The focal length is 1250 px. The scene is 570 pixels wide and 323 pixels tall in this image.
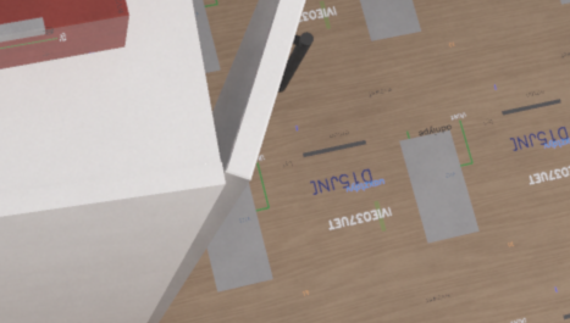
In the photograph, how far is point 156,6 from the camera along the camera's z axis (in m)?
0.66

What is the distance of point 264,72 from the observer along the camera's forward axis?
25.96 inches

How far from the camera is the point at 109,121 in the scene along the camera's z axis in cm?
63.9

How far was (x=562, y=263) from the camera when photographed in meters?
1.39

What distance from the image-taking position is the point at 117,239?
0.74 meters

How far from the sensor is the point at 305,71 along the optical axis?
139.6 cm

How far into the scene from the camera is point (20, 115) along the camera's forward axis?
2.073 feet

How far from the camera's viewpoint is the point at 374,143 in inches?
54.69
